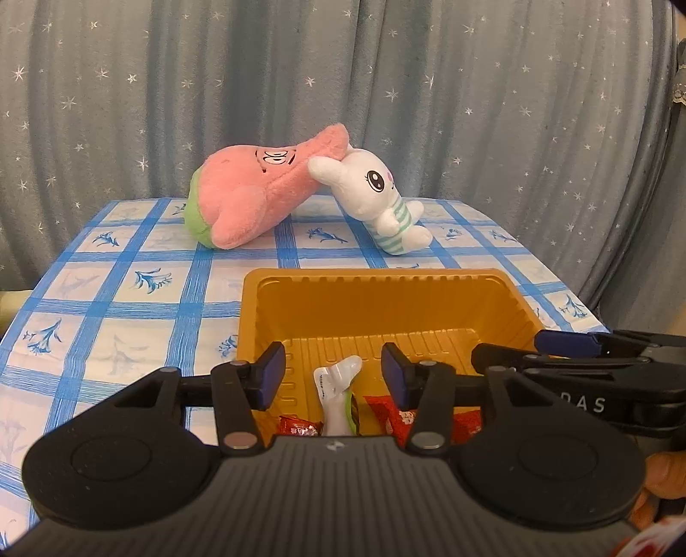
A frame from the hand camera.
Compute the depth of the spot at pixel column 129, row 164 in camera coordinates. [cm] 52.3 centimeters.
